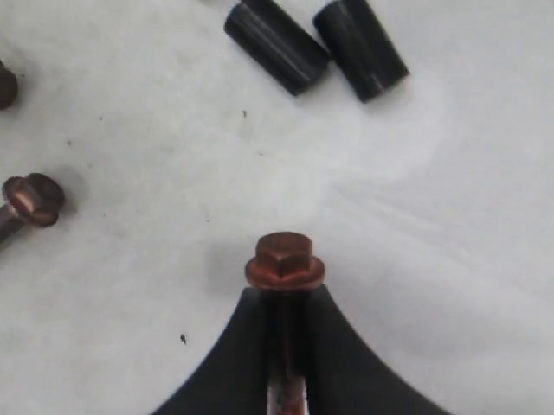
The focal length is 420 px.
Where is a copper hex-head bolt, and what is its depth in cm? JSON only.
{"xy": [283, 265], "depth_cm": 9.6}
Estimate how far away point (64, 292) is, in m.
0.189
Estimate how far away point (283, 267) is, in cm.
9.6
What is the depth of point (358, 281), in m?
0.183
